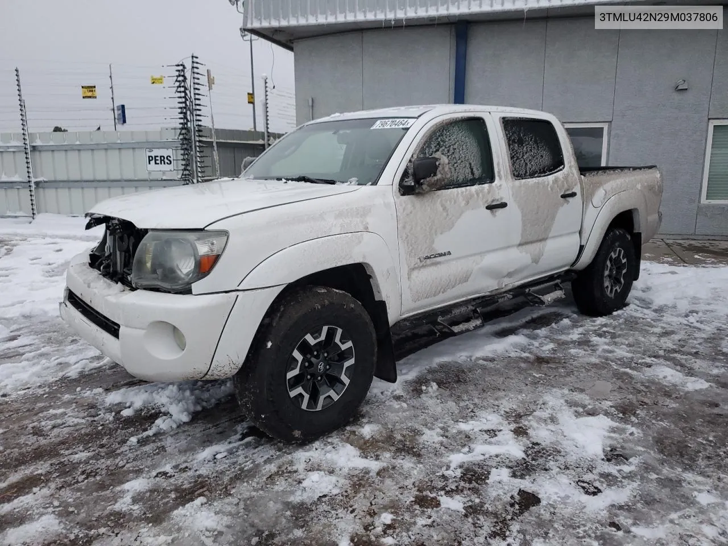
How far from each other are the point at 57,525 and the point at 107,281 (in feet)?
4.11

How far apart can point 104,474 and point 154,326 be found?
2.76 ft

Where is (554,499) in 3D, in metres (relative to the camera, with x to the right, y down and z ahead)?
(0.88, 1.05, 2.57)

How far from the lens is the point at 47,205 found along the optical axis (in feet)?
41.8

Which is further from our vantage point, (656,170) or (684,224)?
(684,224)

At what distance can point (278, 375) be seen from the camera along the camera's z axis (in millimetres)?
2826

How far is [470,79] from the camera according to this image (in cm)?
1038

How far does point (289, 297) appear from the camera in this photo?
2.91 meters

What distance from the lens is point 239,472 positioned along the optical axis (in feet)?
9.20

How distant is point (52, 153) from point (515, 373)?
479 inches

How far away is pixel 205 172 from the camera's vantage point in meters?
11.9

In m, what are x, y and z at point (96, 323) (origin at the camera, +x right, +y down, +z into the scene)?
(-1.46, 0.27, 3.01)

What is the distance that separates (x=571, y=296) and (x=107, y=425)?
194 inches

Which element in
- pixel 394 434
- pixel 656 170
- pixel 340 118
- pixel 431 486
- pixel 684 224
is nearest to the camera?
pixel 431 486

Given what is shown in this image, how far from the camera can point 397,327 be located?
357 cm

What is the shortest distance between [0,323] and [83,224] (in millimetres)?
7134

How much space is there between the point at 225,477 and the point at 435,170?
2.05 m

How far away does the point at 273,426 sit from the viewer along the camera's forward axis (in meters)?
2.88

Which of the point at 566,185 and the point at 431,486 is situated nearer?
the point at 431,486

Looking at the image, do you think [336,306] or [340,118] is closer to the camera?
[336,306]

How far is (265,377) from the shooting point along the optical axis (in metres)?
2.79

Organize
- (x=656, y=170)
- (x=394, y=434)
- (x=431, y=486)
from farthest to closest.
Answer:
(x=656, y=170), (x=394, y=434), (x=431, y=486)

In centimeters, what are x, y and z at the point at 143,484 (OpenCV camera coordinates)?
(-108, 104, 271)
